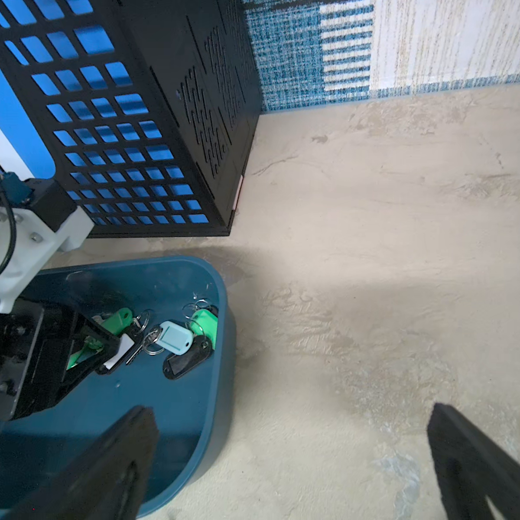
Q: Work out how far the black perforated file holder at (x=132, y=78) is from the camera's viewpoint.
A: 21.1 cm or so.
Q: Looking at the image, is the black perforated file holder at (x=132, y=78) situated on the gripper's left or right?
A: The black perforated file holder at (x=132, y=78)? left.
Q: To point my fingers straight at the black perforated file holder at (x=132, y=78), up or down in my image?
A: Up, in the camera frame.
